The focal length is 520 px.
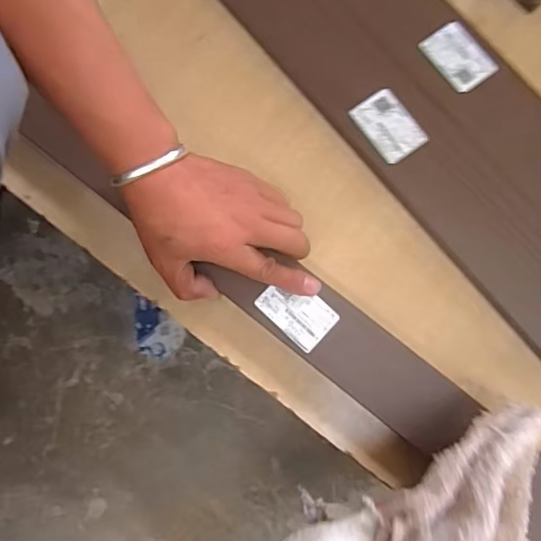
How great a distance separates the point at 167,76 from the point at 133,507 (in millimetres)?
414

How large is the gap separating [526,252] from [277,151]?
233mm

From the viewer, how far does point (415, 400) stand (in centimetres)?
40.8

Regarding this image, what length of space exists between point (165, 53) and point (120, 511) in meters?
0.441

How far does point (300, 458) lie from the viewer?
51.5cm

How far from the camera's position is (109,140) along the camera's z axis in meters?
0.366

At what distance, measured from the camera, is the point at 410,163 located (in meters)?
0.440

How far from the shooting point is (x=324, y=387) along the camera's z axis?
425 mm

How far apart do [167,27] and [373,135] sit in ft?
0.712

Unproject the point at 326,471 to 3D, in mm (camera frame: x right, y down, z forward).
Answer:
(58, 198, 507)

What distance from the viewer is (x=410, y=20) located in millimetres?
460

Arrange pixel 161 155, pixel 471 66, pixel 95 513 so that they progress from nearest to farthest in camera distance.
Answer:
pixel 161 155
pixel 471 66
pixel 95 513

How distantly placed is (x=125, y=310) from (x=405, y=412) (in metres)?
0.311

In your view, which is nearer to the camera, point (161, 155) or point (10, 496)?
point (161, 155)

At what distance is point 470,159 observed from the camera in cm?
43.1

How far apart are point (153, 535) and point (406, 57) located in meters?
0.513

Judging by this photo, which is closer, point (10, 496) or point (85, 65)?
point (85, 65)

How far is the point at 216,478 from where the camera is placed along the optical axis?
52.0 centimetres

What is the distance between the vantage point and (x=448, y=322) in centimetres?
43.0

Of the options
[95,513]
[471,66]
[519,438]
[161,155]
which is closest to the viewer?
[519,438]

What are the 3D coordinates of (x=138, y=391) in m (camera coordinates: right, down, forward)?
(-0.133, 0.125, 0.546)

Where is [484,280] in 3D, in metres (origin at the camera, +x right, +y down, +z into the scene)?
(0.185, 0.009, 0.428)

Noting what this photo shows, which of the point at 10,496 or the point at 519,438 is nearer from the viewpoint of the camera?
the point at 519,438
